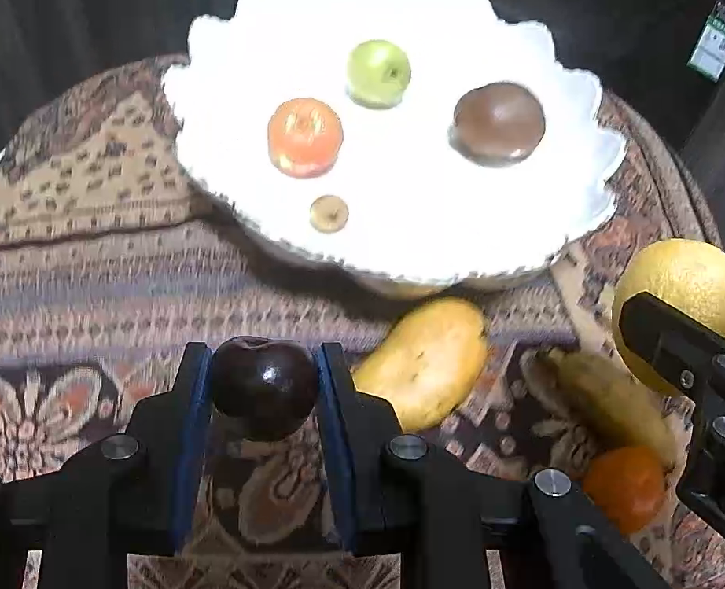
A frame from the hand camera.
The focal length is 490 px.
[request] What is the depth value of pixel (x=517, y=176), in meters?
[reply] 0.315
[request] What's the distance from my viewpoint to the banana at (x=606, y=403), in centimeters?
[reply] 22.8
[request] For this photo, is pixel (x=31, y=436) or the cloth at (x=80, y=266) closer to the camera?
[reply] pixel (x=31, y=436)
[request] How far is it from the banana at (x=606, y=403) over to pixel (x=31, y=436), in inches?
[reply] 11.5
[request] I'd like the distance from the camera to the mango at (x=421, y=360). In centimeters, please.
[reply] 21.6
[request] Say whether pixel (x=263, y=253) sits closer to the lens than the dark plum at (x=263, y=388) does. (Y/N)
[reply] N
